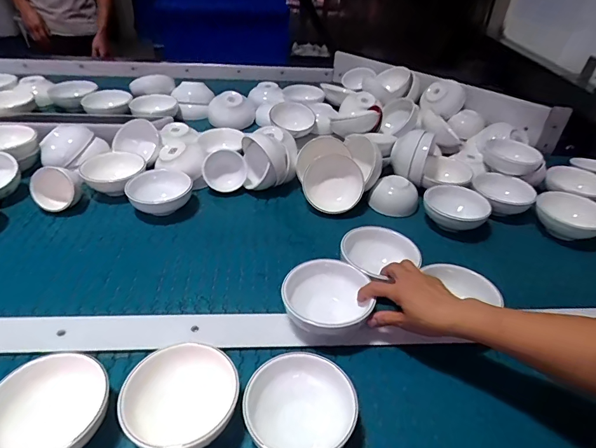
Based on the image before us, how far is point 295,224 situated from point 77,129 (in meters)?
0.479

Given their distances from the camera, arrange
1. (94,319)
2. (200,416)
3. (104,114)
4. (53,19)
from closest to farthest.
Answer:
(200,416), (94,319), (104,114), (53,19)

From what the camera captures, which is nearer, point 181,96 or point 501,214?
point 501,214

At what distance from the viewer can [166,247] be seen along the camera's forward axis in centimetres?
66.6

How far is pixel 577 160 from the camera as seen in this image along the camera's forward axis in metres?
0.866

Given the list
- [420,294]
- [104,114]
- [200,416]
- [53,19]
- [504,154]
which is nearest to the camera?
[200,416]

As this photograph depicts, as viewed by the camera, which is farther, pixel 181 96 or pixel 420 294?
pixel 181 96

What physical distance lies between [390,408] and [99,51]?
1855 millimetres

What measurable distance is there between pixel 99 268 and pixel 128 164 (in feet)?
0.802

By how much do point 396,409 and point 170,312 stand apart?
0.317m

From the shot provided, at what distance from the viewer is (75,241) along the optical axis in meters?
0.671

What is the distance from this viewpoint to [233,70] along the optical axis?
1.292m

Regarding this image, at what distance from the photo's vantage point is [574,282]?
2.140 ft

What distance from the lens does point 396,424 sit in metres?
0.447

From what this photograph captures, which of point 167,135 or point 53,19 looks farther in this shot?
point 53,19

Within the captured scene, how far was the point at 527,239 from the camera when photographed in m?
0.739

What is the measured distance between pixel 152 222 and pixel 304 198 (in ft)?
0.909

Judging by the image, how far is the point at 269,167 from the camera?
757mm

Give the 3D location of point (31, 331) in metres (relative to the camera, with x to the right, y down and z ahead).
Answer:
(-0.340, 0.136, 0.515)

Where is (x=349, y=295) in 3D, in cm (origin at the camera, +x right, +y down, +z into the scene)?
(7.2, 10.0, 56.4)

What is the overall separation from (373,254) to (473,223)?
0.192m

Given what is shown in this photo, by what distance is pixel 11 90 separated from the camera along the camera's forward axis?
1001 mm

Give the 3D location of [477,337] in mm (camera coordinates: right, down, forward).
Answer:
(193, 122, 434)
